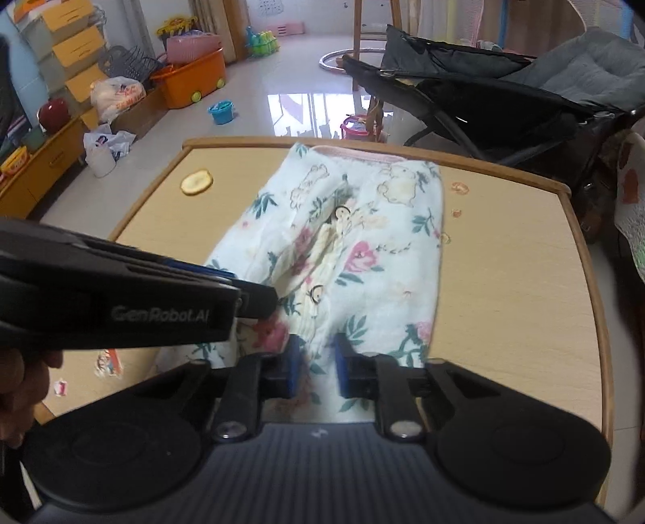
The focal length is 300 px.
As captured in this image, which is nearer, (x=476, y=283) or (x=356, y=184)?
(x=476, y=283)

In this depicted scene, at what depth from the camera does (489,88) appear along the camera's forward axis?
42.4 centimetres

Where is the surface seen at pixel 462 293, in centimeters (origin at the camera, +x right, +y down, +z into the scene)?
(10.6, 1.7, 20.0)

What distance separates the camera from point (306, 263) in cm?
20.9

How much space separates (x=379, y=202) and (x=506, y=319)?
0.132m

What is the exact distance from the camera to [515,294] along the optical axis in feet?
0.635

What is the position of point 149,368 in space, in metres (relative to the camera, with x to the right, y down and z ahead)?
(-0.122, 0.071, 0.184)

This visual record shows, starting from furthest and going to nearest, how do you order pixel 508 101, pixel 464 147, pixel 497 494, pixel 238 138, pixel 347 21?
pixel 347 21, pixel 464 147, pixel 508 101, pixel 238 138, pixel 497 494

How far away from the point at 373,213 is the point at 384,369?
0.153m

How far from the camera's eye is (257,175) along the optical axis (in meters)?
0.308

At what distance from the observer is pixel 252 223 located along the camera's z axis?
228mm

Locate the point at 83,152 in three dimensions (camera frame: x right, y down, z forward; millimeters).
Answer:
(-1454, -737, 1321)

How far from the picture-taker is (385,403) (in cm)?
6.6

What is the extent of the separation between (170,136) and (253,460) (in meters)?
1.793

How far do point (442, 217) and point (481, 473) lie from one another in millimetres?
236

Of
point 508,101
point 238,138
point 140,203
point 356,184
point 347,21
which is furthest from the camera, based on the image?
point 347,21

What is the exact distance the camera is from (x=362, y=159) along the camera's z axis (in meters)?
0.287

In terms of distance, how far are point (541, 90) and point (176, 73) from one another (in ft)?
6.408

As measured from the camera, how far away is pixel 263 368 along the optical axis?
9.1cm

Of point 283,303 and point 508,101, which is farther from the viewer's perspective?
point 508,101

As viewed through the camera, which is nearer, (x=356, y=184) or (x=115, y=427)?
(x=115, y=427)

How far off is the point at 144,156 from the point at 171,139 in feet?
0.592

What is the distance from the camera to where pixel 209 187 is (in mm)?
306
